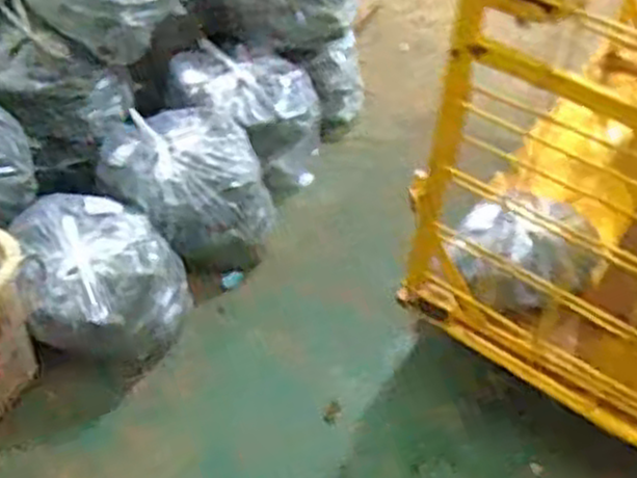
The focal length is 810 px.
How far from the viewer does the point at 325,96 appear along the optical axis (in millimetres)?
1976

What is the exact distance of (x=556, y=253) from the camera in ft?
4.69

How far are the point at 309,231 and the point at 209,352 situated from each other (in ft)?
1.23

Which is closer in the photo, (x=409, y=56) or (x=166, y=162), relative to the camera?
(x=166, y=162)

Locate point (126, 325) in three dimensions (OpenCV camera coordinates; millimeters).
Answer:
(-357, 161, 1482)

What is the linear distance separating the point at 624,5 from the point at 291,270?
937 mm

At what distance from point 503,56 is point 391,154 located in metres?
0.99

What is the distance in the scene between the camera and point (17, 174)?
5.203 feet

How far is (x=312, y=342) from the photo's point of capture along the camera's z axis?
1.59 meters

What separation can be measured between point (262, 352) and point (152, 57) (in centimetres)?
70.0

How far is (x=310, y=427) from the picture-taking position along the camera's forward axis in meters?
1.50

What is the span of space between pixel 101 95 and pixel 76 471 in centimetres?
77.2

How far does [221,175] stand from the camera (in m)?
1.62

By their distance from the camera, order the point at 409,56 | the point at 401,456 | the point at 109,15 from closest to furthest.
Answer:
the point at 401,456, the point at 109,15, the point at 409,56

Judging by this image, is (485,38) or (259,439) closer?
(485,38)

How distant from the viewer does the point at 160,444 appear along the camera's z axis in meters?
1.46

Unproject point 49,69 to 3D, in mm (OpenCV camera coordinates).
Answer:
(-556, -351, 1645)

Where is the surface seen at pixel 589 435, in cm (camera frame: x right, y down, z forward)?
(49.9, 36.2, 150.3)

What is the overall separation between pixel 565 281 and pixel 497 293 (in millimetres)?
177

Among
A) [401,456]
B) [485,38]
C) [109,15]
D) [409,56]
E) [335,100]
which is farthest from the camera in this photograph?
[409,56]

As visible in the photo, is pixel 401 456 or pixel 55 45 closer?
pixel 401 456

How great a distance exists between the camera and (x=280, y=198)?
1.83m

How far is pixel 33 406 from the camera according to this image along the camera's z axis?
1547mm
